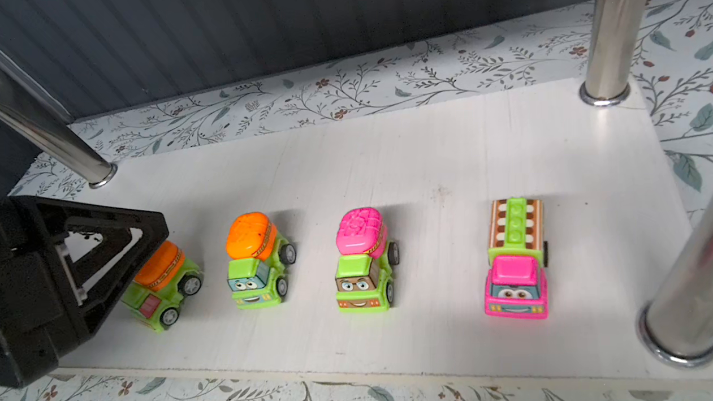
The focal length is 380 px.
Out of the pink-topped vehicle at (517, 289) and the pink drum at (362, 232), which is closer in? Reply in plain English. In the depth comparison of the pink-topped vehicle at (517, 289) and the pink drum at (362, 232), the closer one is the pink-topped vehicle.
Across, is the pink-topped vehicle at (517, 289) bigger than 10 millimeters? Yes
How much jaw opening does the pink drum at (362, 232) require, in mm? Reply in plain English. The width across the pink drum at (362, 232) works out to 26 millimeters.
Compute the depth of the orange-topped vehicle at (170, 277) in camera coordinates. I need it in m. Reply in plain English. The camera is separated from the orange-topped vehicle at (170, 277) by 0.245 meters.
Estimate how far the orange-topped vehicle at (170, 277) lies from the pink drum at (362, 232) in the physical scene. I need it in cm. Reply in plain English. The orange-topped vehicle at (170, 277) lies at a distance from the pink drum at (362, 232) of about 13.6 centimeters.
